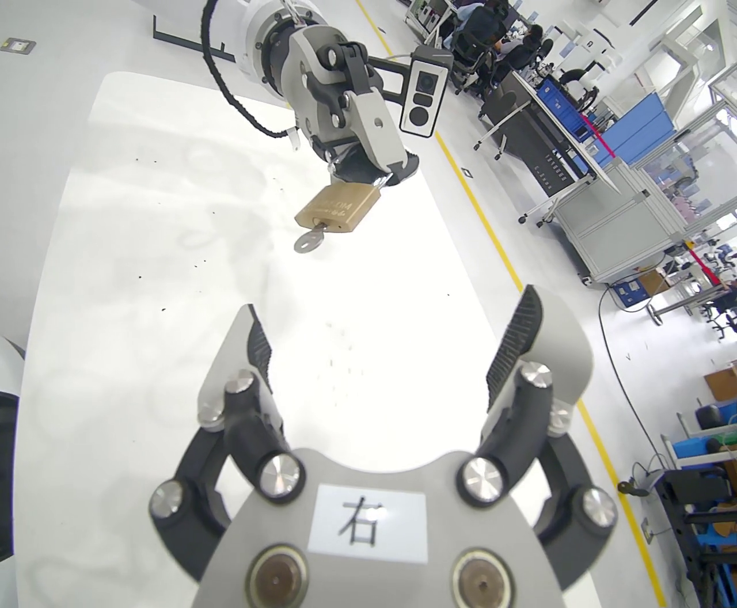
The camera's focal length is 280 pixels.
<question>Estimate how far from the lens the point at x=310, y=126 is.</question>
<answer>21.3 cm</answer>
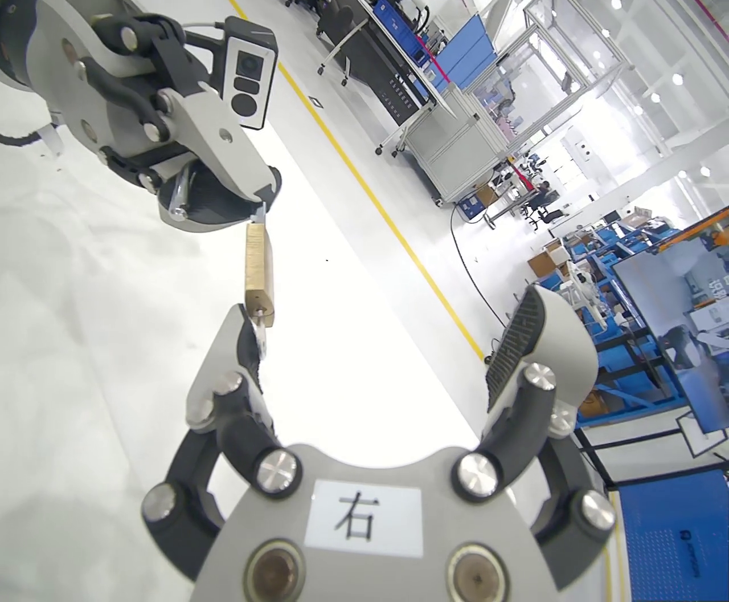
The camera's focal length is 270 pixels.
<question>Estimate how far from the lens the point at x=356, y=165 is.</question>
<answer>233.0 cm</answer>
